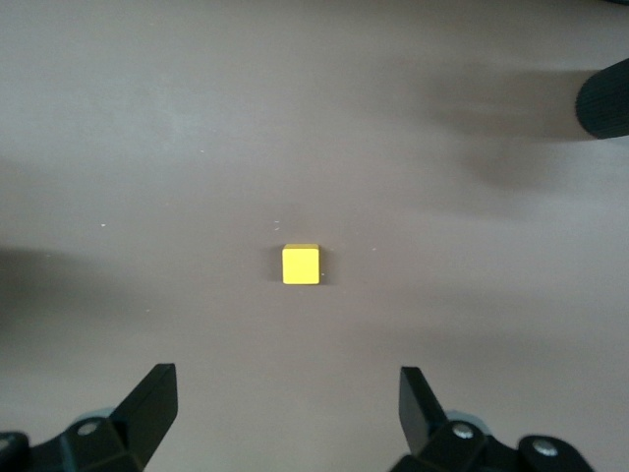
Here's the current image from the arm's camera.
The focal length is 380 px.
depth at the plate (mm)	Not in frame
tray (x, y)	Not visible
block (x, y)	302,265
